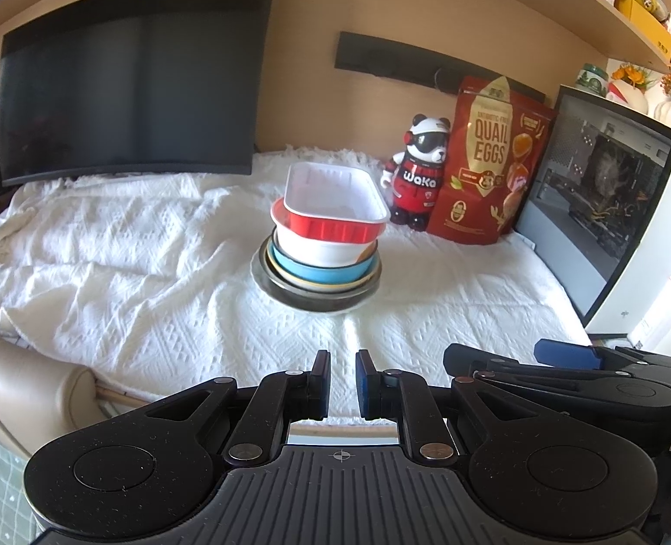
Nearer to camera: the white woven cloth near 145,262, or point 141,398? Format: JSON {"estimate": "point 141,398"}
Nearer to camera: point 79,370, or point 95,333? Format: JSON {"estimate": "point 79,370"}
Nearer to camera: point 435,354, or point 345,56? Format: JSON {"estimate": "point 435,354"}
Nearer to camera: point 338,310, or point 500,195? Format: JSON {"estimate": "point 338,310"}
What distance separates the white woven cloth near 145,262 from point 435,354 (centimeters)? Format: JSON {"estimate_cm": 46.0}
